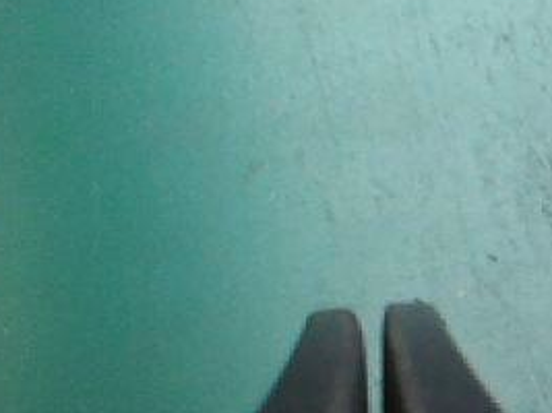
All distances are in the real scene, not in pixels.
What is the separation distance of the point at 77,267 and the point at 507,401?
0.498 ft

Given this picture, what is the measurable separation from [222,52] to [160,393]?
0.446 ft

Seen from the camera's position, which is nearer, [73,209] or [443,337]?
[443,337]

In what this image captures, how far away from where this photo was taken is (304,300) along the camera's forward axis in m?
0.352

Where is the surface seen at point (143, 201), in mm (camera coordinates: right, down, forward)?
(-47, -2, 373)

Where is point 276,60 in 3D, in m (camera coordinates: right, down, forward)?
(0.000, -0.057, 0.398)

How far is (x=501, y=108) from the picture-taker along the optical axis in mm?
382

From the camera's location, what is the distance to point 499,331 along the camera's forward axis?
1.119ft

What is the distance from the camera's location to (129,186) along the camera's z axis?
376 millimetres

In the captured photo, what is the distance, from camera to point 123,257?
0.363 metres

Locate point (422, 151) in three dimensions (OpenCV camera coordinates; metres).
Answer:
(0.054, -0.020, 0.375)

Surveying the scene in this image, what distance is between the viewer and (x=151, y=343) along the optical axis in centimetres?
34.8

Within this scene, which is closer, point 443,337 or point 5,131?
point 443,337

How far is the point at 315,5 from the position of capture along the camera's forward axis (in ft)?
1.347

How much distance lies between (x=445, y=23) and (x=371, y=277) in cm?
11.5

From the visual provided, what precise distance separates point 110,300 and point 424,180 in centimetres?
11.8

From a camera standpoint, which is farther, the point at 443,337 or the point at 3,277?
the point at 3,277

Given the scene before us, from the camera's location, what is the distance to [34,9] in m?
0.418

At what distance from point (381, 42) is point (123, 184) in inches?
4.51

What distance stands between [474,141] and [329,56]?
0.067 metres

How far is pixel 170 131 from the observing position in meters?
0.386
